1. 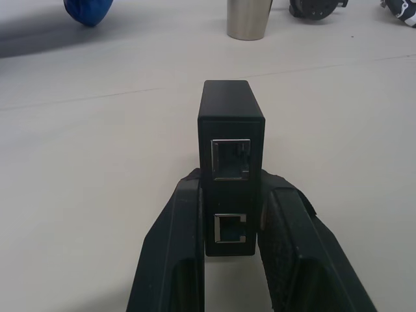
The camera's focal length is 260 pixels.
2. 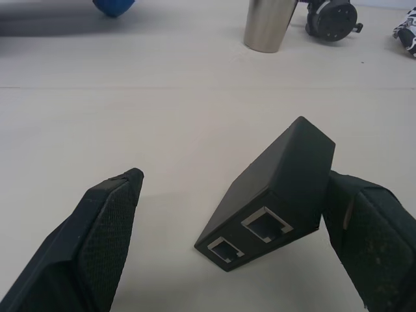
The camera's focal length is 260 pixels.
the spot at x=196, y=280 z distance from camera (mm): 104
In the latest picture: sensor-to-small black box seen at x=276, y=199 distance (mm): 74
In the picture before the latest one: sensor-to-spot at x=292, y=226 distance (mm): 63
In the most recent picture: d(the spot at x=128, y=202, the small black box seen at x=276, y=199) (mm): 48
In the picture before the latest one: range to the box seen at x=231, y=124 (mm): 77
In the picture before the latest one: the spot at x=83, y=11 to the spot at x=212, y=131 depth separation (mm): 223
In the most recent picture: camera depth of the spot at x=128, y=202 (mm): 86
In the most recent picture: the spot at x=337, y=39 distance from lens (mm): 350
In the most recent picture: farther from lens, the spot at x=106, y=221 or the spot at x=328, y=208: spot at x=328, y=208
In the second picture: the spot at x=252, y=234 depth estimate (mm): 89
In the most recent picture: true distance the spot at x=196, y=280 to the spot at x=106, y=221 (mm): 54
